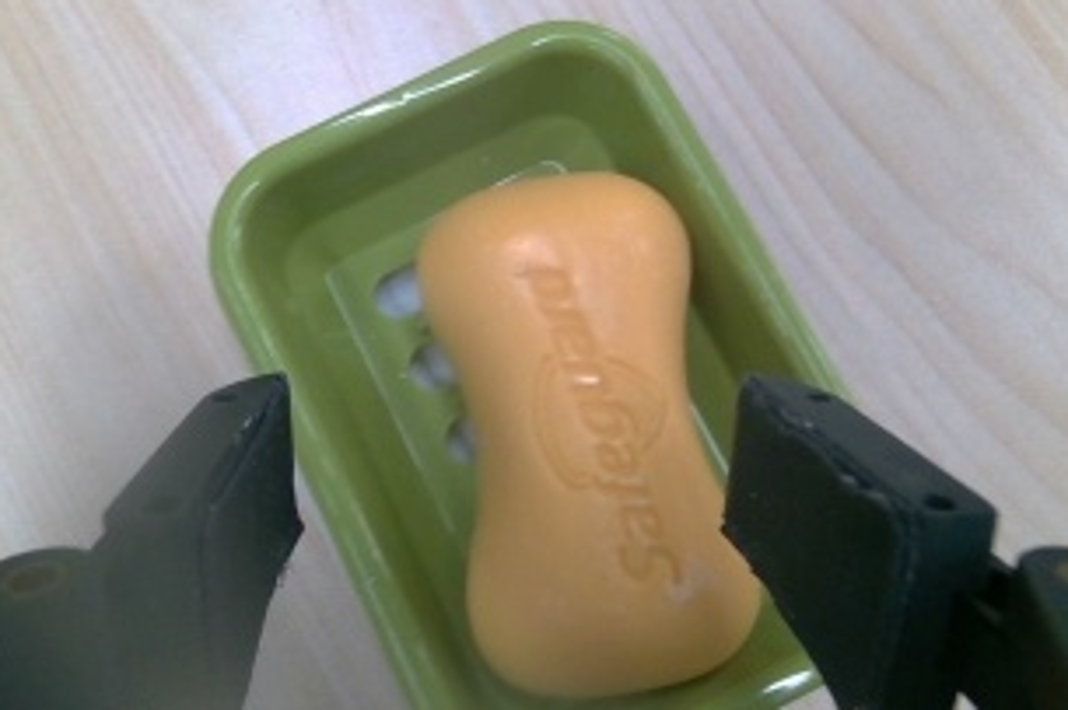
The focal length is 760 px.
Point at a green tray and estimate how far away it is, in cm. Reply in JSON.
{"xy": [555, 103], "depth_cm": 15.9}
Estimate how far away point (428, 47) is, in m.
0.183
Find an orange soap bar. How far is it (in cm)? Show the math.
Position in the image: (611, 578)
Endpoints: (551, 180), (627, 692)
Size in pixels = sqrt((627 - 551)^2 + (692 - 180)^2) = 518 px
True size: about 9.0 cm
Depth = focal length * true size / size in pixels = 760 * 9.0 / 518 = 13.2 cm
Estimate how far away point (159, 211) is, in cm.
17.8
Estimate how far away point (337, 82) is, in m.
0.182
